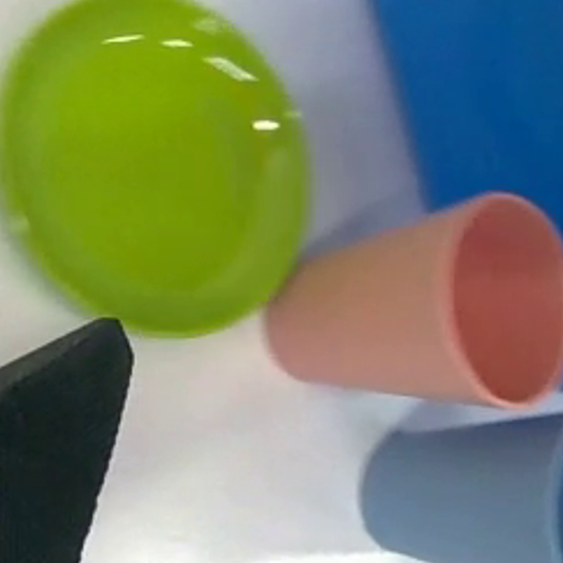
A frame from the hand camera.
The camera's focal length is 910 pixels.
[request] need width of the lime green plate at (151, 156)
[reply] around 5.8 inches
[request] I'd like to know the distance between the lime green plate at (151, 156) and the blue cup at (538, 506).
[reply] around 8.6 inches
